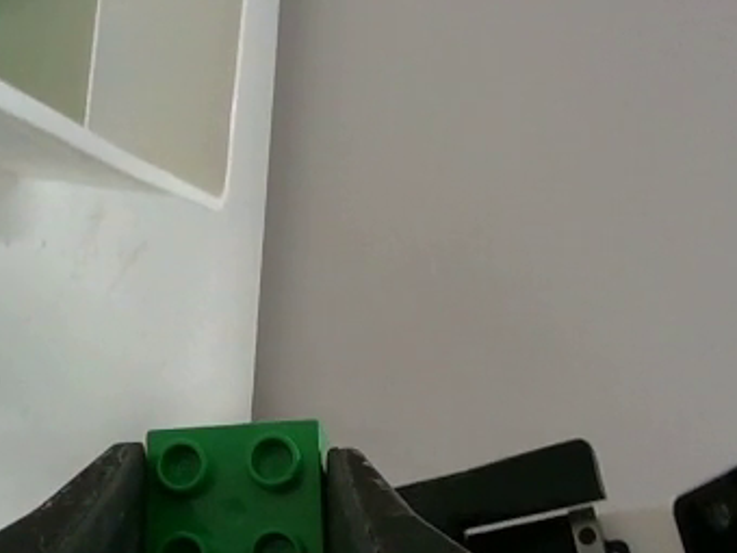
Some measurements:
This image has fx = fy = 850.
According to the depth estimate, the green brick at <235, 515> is 0.147 m from the camera.
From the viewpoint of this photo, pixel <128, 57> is 0.388 m away.
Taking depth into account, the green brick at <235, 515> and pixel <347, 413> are 0.698 m apart.
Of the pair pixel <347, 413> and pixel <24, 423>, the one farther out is pixel <347, 413>.
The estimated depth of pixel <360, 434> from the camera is 0.836 m.
